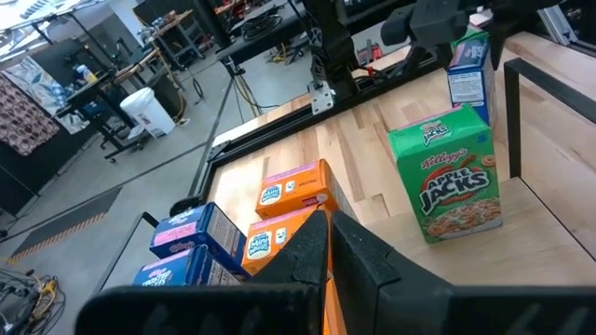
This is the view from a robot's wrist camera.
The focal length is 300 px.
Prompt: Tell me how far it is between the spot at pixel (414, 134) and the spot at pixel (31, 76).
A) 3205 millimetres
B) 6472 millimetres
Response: B

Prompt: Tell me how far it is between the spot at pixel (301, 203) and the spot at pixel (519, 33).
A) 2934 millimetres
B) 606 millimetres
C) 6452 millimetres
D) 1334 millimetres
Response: B

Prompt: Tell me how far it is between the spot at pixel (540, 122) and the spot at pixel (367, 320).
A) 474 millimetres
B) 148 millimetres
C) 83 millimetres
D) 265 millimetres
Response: A

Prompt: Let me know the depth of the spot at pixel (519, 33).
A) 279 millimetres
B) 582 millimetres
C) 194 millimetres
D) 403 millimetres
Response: B

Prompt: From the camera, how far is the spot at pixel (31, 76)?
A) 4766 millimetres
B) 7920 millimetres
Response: A

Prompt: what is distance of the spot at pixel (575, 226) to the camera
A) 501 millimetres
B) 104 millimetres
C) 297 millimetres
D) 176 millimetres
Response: C

